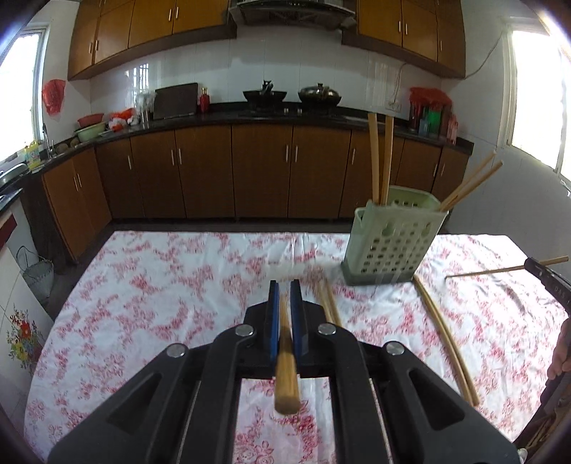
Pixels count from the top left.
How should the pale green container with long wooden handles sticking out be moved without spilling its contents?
Keep it upright and steady.

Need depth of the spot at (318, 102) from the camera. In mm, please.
1363 mm

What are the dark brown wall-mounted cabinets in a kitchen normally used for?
They are used for storing dishes, food and other kitchen items.

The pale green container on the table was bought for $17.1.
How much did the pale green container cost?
The pale green container cost $17.1.

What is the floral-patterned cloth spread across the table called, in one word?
Tablecloth

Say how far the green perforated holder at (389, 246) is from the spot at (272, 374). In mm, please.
271 mm

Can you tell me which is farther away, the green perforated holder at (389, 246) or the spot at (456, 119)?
The spot at (456, 119)

